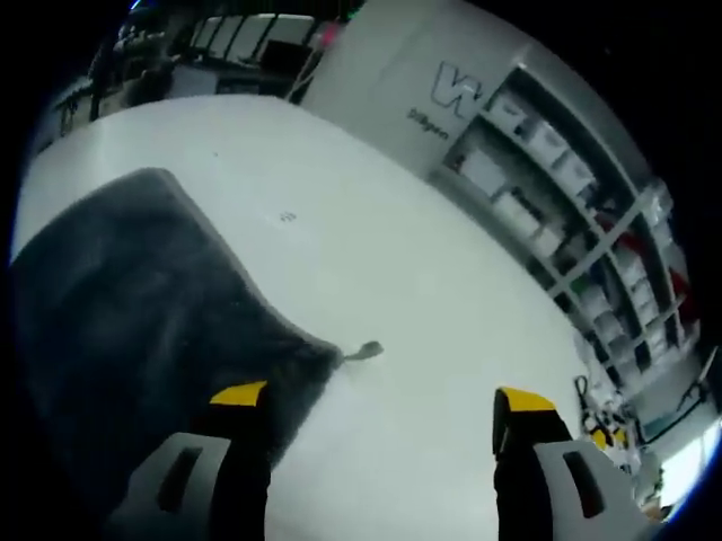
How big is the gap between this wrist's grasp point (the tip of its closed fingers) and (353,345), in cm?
9.4

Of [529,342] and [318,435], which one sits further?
[529,342]

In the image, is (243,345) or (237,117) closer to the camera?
(243,345)

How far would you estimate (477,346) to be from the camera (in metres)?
0.311

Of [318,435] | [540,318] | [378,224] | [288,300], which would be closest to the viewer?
[318,435]

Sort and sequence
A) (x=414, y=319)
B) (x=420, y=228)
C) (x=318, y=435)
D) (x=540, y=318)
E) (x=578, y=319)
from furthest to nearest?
1. (x=578, y=319)
2. (x=540, y=318)
3. (x=420, y=228)
4. (x=414, y=319)
5. (x=318, y=435)

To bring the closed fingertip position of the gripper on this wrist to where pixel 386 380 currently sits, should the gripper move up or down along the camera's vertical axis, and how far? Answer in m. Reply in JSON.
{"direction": "down", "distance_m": 0.037}

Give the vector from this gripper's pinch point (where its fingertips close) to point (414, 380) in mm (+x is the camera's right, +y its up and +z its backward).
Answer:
(28, -44, -96)

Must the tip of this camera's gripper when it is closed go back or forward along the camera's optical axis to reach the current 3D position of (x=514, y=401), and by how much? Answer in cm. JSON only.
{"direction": "back", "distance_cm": 4.7}

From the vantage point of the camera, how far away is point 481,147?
1823 mm

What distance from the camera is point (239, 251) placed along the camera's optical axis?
0.214m

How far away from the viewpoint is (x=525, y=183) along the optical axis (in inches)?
72.35

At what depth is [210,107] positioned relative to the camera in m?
0.412

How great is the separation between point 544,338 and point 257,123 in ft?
2.945

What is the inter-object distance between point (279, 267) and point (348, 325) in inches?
3.57

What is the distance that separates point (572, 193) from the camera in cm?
130.1

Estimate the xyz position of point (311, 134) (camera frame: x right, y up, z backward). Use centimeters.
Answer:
(-17.5, 40.1, -54.9)

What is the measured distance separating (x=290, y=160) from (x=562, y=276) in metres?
2.435

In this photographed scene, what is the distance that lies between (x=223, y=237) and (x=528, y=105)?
8.061ft

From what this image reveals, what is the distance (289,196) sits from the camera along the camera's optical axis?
0.314 m

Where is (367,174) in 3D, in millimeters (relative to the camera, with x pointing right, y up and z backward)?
(-20, 248, -516)

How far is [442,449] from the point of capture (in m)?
0.182

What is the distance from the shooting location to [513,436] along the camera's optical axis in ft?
0.199

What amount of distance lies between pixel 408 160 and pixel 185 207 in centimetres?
234.2

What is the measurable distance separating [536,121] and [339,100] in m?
1.894

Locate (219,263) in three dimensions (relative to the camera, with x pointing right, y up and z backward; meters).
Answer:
(-0.141, 0.016, -0.183)

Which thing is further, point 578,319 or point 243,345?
point 578,319
